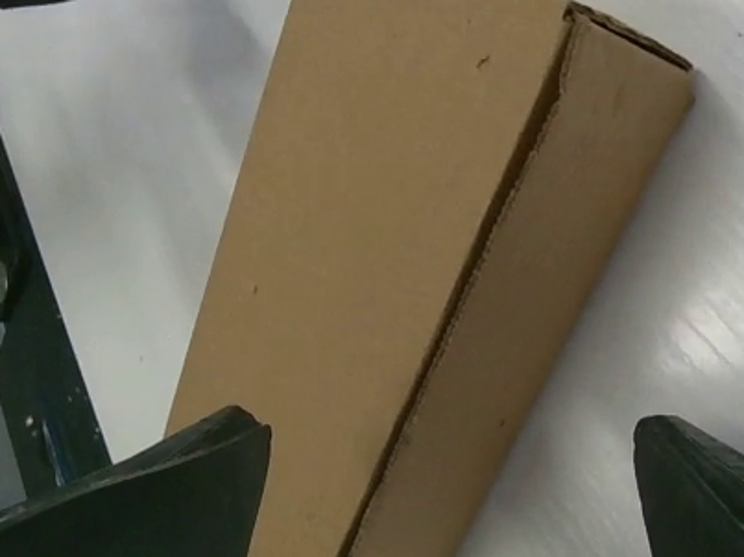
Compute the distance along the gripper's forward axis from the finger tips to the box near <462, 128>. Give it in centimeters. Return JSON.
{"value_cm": 5}
